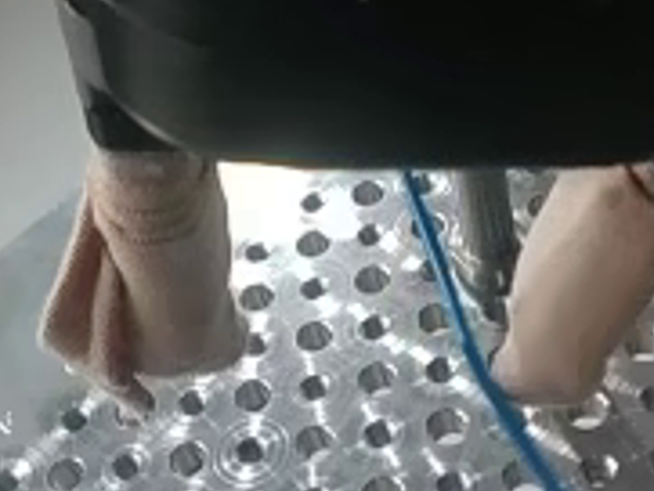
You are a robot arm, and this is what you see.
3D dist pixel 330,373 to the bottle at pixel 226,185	not in this picture
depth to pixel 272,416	9.4 inches
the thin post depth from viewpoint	9.4 inches
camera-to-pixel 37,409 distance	10.0 inches
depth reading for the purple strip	no purple strip in this image
